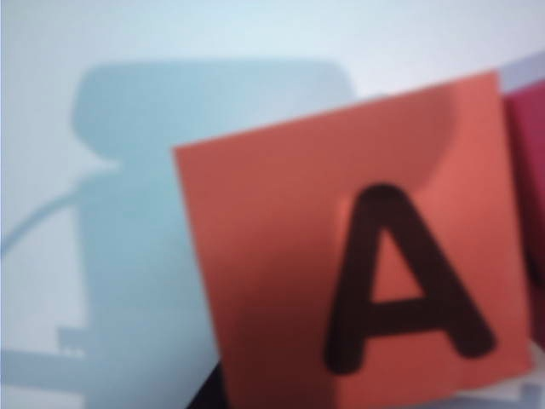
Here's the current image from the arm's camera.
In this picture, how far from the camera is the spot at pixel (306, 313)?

~5.8 cm

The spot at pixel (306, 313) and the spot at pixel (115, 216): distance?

~8.7 cm

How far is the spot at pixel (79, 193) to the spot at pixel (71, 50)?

~4.4 cm

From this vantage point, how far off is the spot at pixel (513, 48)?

~9.8 cm

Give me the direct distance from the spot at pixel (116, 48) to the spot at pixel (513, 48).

~10.9 cm

